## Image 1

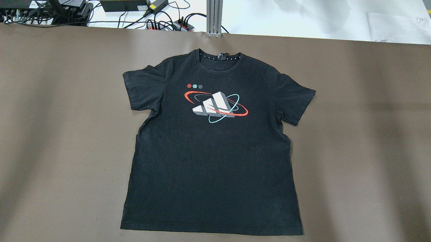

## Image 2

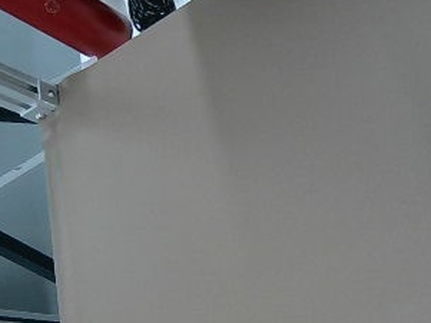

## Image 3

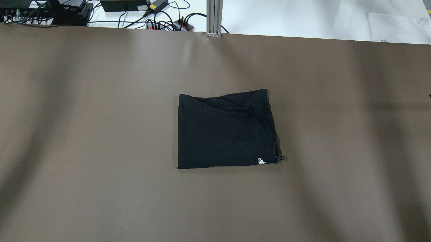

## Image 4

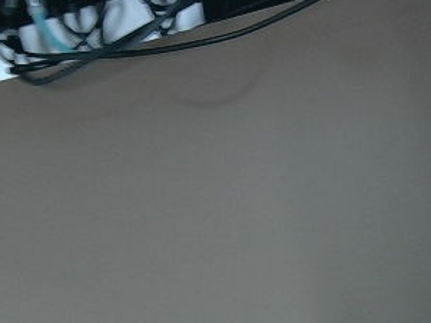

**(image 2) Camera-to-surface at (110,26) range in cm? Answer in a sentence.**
The distance from the camera to the surface at (110,26) is 74.4 cm.

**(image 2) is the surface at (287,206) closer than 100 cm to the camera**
yes

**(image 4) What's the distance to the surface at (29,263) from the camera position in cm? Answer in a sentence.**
From the lens, the surface at (29,263) is about 46.7 cm away.

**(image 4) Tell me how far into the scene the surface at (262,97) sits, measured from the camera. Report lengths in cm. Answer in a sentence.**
The estimated depth of the surface at (262,97) from the camera is 49.5 cm.

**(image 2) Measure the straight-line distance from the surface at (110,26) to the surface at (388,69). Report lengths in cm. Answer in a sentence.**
The 3D distance between the surface at (110,26) and the surface at (388,69) comes to 33.7 cm.

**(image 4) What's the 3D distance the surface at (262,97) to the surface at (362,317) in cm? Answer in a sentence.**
Taking depth into account, the surface at (262,97) and the surface at (362,317) are 18.0 cm apart.

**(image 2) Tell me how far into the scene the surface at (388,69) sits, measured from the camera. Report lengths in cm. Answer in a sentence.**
From where the picture was taken, the surface at (388,69) is about 53.5 cm away.

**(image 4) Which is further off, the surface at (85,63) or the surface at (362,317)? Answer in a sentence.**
Of the two, the surface at (85,63) and the surface at (362,317), the farther is the surface at (85,63).

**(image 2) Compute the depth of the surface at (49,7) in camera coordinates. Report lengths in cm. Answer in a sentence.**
The depth at the surface at (49,7) is 71.1 cm.

